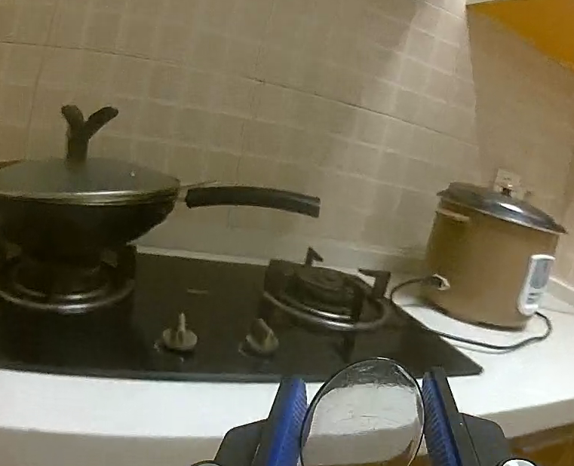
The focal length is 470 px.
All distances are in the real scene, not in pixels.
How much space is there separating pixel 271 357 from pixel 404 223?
651mm

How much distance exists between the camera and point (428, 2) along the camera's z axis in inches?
37.31

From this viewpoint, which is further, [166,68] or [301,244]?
[301,244]

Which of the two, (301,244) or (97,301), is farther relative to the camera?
(301,244)

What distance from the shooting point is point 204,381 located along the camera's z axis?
455mm

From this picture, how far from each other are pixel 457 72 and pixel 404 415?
1073mm

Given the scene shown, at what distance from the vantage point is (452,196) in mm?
832

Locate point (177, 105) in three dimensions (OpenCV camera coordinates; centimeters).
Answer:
(-21.5, -24.5, 85.6)

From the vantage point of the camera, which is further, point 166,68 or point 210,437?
point 166,68

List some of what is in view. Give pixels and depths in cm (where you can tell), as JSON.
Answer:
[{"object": "black gas hob", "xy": [185, 316]}, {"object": "spoon", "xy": [363, 436], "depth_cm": 11.0}]

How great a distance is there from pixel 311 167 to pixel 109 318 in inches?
22.27

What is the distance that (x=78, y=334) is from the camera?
1.586 feet

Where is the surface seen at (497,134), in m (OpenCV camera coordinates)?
(0.536, -0.266, 1.100)

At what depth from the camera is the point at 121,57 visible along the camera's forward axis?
2.613 ft

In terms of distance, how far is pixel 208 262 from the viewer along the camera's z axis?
84.4 cm

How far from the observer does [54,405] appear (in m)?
0.356

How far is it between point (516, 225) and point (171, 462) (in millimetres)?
671

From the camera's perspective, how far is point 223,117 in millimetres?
890
